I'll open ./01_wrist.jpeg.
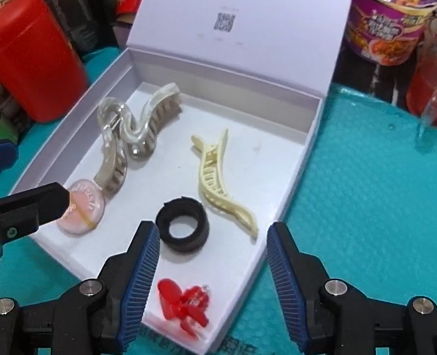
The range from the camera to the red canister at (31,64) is two hundred eighty millimetres.
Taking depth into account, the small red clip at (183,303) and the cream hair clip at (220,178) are one hundred twelve millimetres apart.
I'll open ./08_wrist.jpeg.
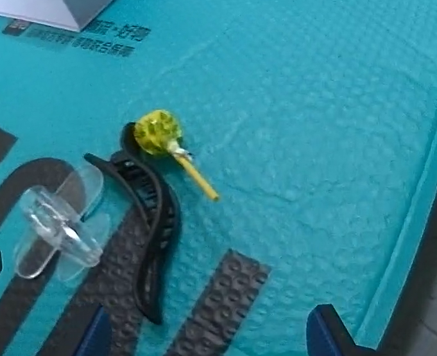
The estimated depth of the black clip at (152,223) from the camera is one hundred eighty-seven millimetres.
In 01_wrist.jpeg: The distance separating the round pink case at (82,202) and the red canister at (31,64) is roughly one hundred seventy-one millimetres.
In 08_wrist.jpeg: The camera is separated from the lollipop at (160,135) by two hundred nine millimetres.
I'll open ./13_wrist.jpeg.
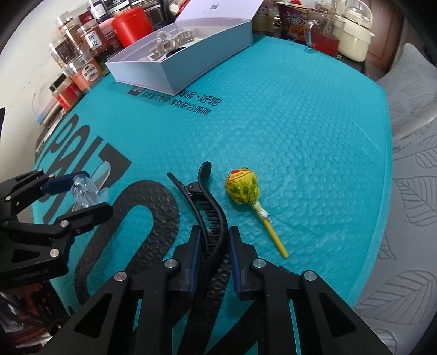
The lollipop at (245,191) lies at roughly one hundred twenty millimetres from the camera.
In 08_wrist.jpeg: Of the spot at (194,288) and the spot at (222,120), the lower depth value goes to the spot at (194,288).
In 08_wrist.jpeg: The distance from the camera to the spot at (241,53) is two hundred fifty-seven millimetres.
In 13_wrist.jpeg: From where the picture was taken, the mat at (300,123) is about one hundred fifty-seven millimetres away.
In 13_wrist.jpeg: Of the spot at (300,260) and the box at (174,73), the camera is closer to the spot at (300,260).
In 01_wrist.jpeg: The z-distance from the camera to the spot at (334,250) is two hundred forty-two millimetres.
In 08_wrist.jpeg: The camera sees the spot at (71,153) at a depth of two hundred forty-four millimetres.
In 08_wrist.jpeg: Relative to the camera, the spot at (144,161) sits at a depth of two hundred eight millimetres.
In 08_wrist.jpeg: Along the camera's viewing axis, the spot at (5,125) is two hundred seventy-three millimetres out.
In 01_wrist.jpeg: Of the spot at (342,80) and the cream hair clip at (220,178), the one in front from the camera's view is the cream hair clip at (220,178).
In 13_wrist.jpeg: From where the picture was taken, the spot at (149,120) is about one hundred ninety-five millimetres away.
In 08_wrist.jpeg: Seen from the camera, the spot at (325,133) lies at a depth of two hundred thirteen millimetres.
